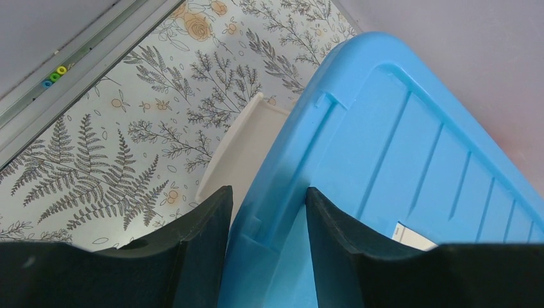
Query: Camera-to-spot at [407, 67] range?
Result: I'd say 18.1 centimeters.
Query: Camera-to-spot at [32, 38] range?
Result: I'd say 24.0 centimeters.
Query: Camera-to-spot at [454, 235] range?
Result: I'd say 20.5 centimeters.
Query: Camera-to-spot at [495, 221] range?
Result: I'd say 23.2 centimeters.
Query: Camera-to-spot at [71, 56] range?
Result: I'd say 27.8 centimeters.
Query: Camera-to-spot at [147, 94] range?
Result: I'd say 28.2 centimeters.
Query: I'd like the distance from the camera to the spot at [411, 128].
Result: Roughly 18.8 centimeters from the viewpoint.
